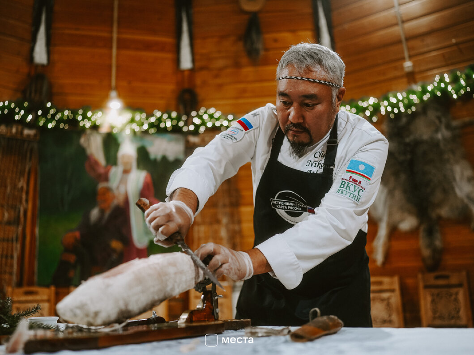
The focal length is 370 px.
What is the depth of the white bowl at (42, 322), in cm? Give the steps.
Opposite edges: (27, 319), (58, 319)
Real size: about 12.2 cm
Size in the image = 58 - 27 = 31 px
Depth = focal length * real size / size in the image = 370 * 12.2 / 31 = 145.6 cm
